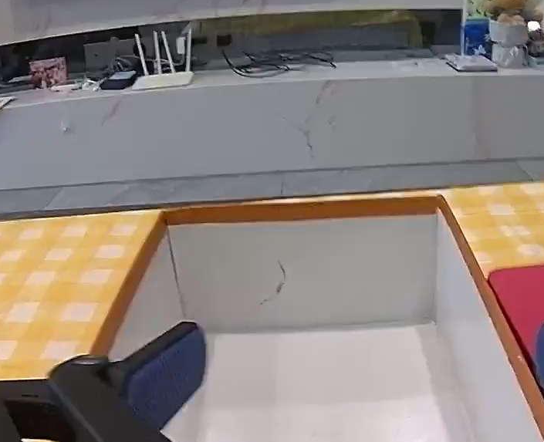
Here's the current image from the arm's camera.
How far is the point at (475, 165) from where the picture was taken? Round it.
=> 1.84 metres
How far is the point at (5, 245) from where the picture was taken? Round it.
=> 0.67 metres
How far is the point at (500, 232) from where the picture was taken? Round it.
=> 0.58 metres
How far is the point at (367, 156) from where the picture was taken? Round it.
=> 1.88 metres
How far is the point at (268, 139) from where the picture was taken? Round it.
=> 1.87 metres
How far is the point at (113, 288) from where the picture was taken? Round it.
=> 0.56 metres
